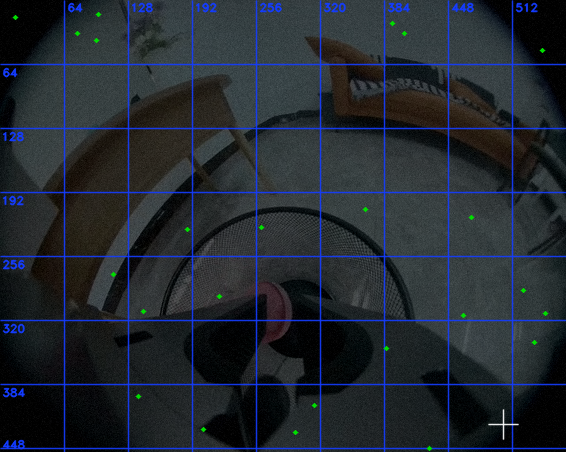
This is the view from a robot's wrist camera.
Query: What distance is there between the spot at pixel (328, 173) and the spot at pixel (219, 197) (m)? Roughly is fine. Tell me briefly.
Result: Straight line: 0.60 m.
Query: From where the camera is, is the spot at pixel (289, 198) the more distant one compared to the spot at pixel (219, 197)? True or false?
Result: false
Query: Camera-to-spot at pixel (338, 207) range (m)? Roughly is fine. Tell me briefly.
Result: Looks like 0.46 m.
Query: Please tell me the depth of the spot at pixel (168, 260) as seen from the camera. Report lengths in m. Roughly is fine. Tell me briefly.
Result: The depth is 0.54 m.
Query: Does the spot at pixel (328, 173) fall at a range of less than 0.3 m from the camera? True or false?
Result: false
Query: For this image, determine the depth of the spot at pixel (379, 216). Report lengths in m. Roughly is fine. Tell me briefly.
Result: Depth: 0.40 m.
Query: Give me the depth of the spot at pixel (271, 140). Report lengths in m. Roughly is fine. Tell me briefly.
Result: Roughly 1.04 m from the viewpoint.
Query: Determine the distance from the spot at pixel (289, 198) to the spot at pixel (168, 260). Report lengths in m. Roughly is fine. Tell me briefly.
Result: approx 0.64 m
